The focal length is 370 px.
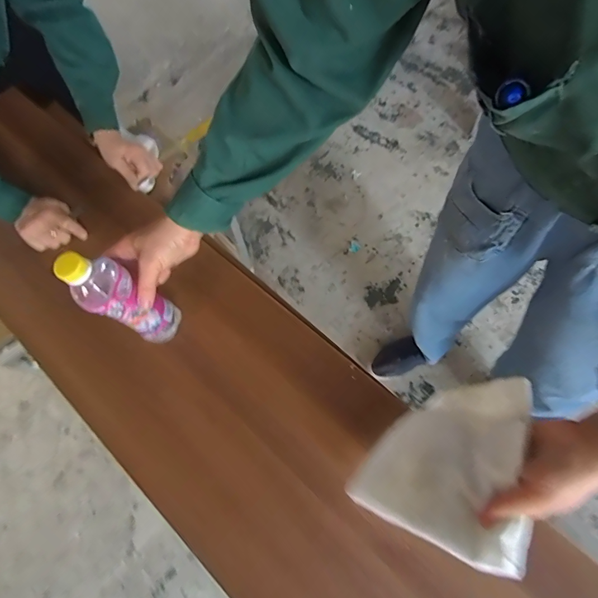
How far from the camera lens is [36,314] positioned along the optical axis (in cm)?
63.5

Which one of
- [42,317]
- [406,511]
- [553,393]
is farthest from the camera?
[553,393]

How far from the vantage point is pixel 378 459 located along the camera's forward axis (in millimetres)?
451

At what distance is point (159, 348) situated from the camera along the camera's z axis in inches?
24.89

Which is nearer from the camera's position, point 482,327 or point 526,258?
point 526,258

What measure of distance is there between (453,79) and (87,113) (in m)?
1.534

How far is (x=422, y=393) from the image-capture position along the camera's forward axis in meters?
1.120

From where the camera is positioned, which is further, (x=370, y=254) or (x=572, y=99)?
(x=370, y=254)

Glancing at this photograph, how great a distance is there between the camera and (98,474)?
1088 millimetres

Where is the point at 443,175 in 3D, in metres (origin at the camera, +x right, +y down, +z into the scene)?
(0.563, -0.482, 1.442)

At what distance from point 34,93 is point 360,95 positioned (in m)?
0.880

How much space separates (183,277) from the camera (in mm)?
618

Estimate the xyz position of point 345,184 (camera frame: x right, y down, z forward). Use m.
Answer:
(0.180, -0.449, 1.451)

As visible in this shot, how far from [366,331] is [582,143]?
38.66 inches

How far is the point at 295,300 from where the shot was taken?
1.271 metres

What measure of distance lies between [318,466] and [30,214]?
0.629 meters

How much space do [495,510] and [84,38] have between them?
89.7 centimetres

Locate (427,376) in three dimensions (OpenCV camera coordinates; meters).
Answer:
(0.396, 0.240, 1.149)

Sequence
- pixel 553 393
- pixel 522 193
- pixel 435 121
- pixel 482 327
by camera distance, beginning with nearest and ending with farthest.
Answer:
pixel 522 193 → pixel 553 393 → pixel 482 327 → pixel 435 121

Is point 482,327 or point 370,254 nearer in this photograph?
point 482,327

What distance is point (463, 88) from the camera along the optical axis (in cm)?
160.1

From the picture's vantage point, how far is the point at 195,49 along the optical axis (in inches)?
73.90

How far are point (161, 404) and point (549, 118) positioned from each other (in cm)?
62.7
